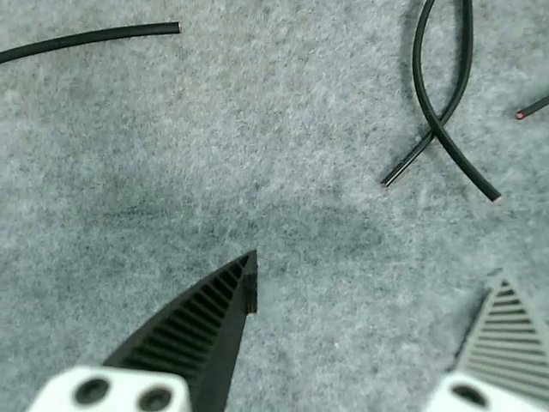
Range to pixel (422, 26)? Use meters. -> 0.165 meters
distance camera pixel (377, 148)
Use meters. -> 0.166 meters
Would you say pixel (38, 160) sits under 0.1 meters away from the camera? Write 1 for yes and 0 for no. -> 0
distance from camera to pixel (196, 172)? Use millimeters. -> 180 millimeters
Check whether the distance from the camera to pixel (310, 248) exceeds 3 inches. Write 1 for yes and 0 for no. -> 1
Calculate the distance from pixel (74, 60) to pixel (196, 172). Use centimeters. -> 9.4 centimeters
